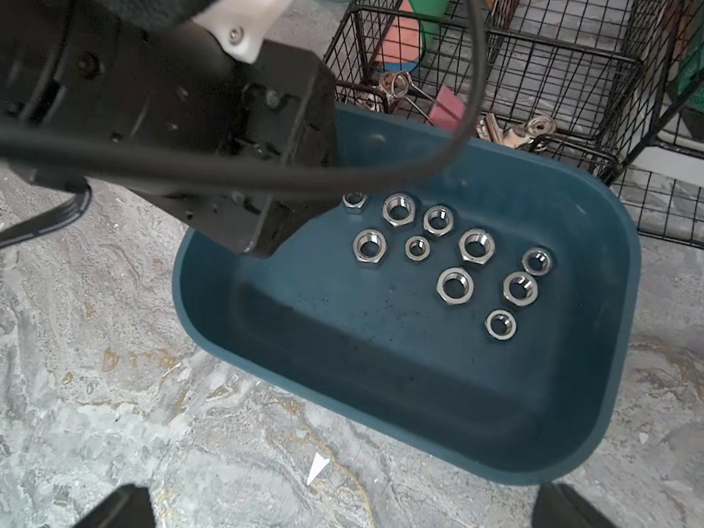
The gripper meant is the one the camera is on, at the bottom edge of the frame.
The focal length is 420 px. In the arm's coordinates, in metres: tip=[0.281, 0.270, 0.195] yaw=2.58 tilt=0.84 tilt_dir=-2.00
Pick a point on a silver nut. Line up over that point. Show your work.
Silver nut: at (477, 241)
Going straight down, the gripper lands at: (391, 463)
Offset right in the picture ~ 0.065 m
Offset up in the picture ~ 0.135 m
Picture right, in the arm's axes = (cos(yaw), sin(yaw)) = (cos(2.58), sin(2.58)) = (-0.846, 0.533)
Picture up, in the arm's axes = (-sin(yaw), cos(yaw)) = (-0.533, -0.846)
Move = offset right * picture right + offset up * picture up = 0.065 * (-0.846, 0.533) + 0.135 * (-0.533, -0.846) = (-0.127, -0.080) m
Target = tip + move = (0.281, 0.270) + (-0.127, -0.080) = (0.154, 0.190) m
Length of the move = sqrt((-0.127)**2 + (-0.080)**2) = 0.150 m
Lined up to begin with (within 0.02 m)? 0.150 >= 0.02, so no
